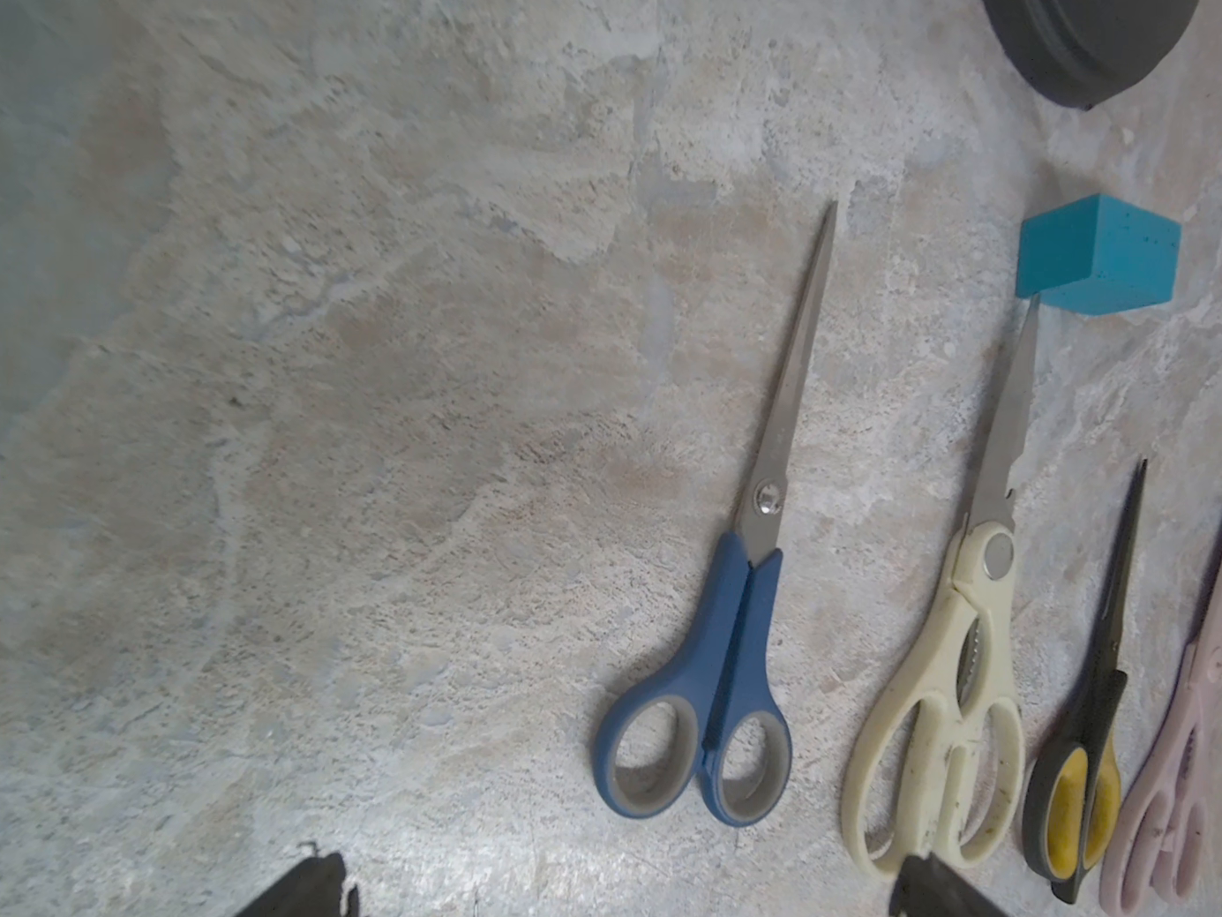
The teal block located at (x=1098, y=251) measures 5.3 centimeters across.
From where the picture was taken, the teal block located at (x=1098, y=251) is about 18.8 centimeters away.
